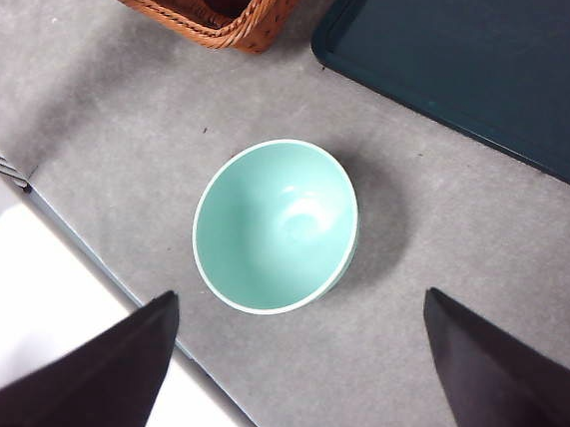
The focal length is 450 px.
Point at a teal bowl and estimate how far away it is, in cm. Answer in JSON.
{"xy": [277, 226], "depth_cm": 35.7}
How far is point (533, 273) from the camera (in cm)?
28.4
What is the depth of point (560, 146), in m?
0.298
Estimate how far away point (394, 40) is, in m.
0.370
